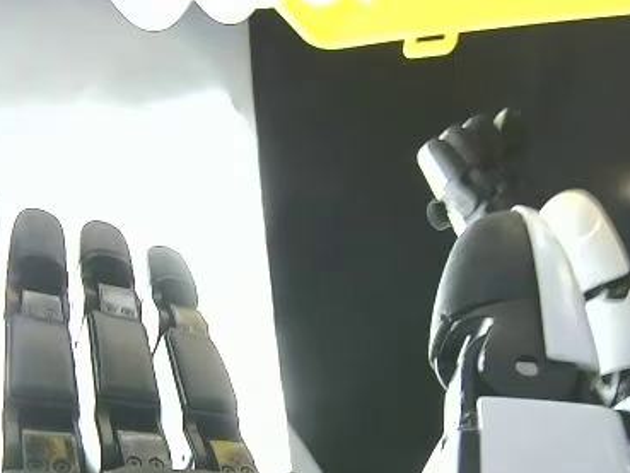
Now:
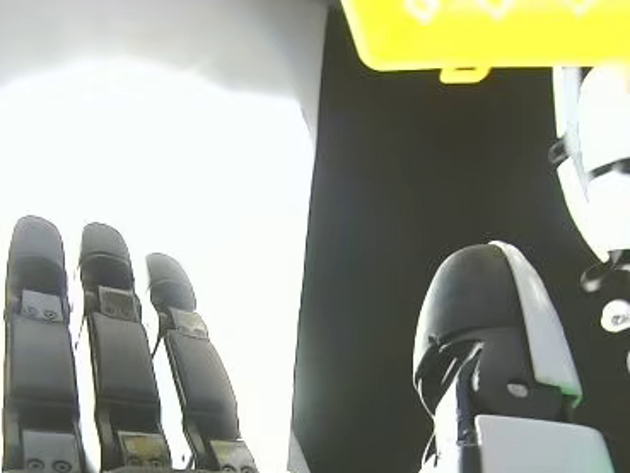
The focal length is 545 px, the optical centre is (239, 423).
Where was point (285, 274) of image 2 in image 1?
[251, 278]
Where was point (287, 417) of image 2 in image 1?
[283, 418]
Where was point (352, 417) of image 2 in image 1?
[354, 407]
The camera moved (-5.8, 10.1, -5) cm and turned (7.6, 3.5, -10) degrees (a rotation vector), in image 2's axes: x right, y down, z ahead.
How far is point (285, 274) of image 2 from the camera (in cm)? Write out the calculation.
Match in image 1: (251, 278)
Lens distortion: small
With the camera's turn undone = (251, 278) rotated by (-7.6, -3.5, 10) degrees = (236, 354)
Shift in y = 354 - 274 = 80 px
Pixels from centre = 354 - 423 = -69 px
Depth = (focal length * move down - pixels from centre * move ahead) / shift = (545 * 10.1 - (-69) * (-5)) / 80 = (5504.5 - 345) / 80 = 5159.5 / 80 = 64.5 cm
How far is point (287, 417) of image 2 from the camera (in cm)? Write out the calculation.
Match in image 1: (283, 418)
Lens distortion: small
With the camera's turn undone = (283, 418) rotated by (-7.6, -3.5, 10) degrees = (244, 495)
Shift in y = 495 - 417 = 78 px
Pixels from centre = 495 - 423 = 72 px
Depth = (focal length * move down - pixels from centre * move ahead) / shift = (545 * 10.1 - 72 * (-5)) / 78 = (5504.5 - (-360)) / 78 = 5864.5 / 78 = 75.2 cm
